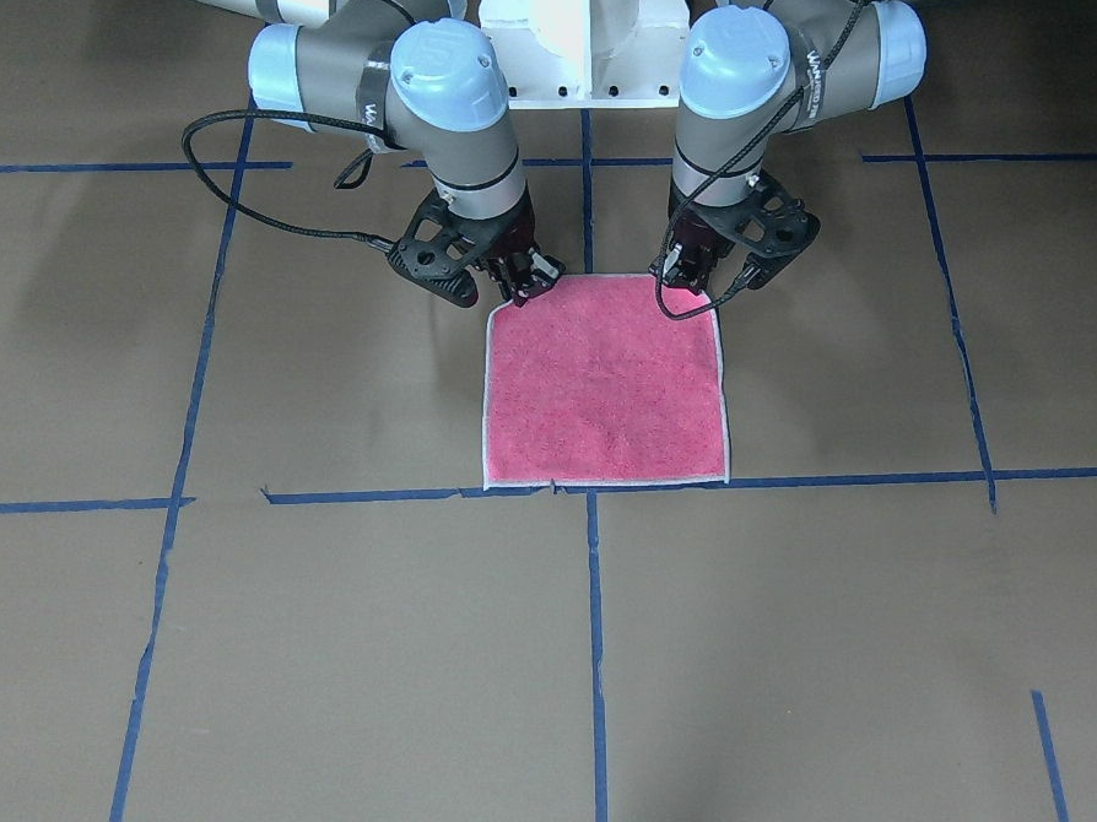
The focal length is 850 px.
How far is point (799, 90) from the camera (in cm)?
62.6
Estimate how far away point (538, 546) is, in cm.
81.0
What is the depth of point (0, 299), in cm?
88.9
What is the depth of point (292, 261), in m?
0.922
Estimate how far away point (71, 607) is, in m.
0.768
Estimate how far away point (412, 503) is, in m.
0.817
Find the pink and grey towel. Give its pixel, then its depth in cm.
(588, 380), 88.4 cm
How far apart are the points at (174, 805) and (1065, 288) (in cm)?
100.5
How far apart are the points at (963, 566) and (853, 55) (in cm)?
48.0
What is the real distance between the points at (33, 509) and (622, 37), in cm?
81.0
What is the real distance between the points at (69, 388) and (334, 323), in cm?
26.2
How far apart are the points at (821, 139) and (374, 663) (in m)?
0.752
